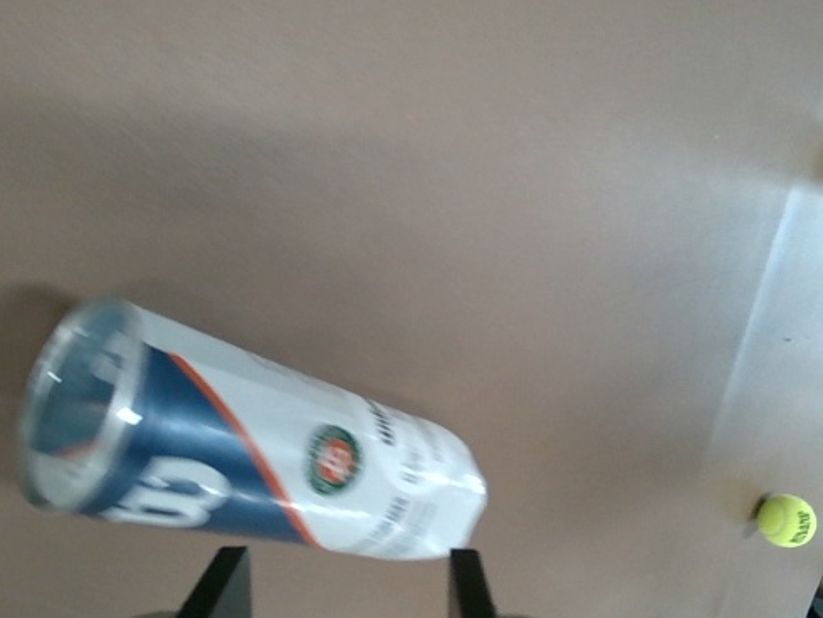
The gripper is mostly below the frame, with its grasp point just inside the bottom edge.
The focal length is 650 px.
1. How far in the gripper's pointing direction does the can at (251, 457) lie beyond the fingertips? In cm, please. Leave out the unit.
7.2
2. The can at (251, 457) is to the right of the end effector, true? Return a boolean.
false
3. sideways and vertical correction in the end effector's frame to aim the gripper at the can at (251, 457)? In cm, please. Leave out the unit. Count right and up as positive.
(-3.9, 2.1)
